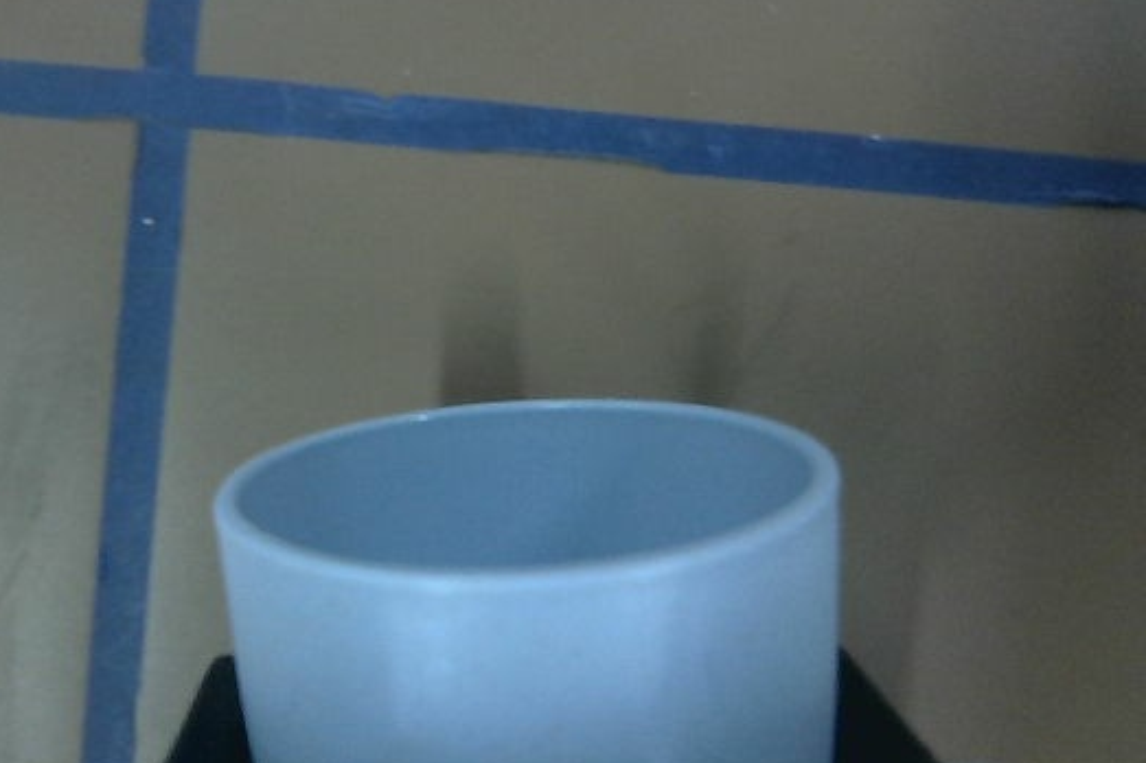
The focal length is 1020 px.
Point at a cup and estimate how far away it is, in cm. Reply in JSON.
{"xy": [529, 621], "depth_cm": 11.3}
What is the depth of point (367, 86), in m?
0.187
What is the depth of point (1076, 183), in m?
0.186
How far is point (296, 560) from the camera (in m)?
0.121
